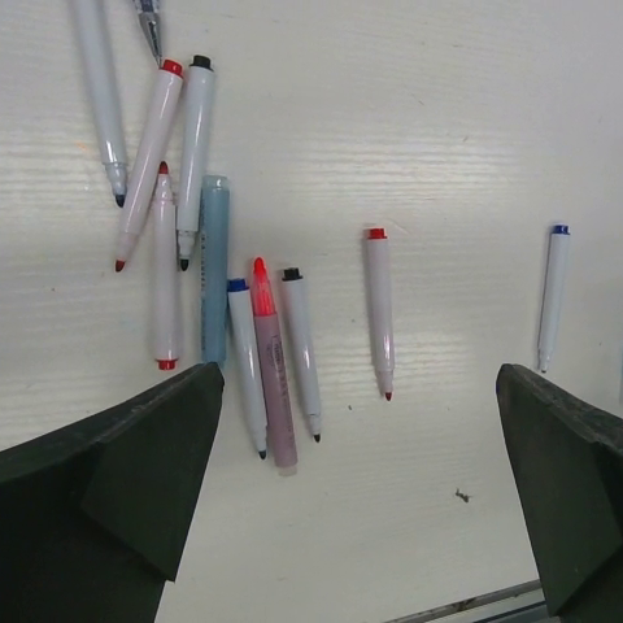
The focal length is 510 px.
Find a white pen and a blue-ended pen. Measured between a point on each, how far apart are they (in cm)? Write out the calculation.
White pen: at (295, 297), depth ~ 23.8 cm
Blue-ended pen: at (214, 184), depth ~ 21.3 cm
Difference in the image plane ~ 5.6 cm
Depth difference = 23.8 - 21.3 = 2.5 cm
Distance = sqrt(difference in the image plane**2 + depth difference**2) = sqrt(5.6**2 + 2.5**2) = 6.1 cm
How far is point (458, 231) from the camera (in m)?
0.265
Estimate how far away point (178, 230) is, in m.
0.216
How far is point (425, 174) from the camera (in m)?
0.254
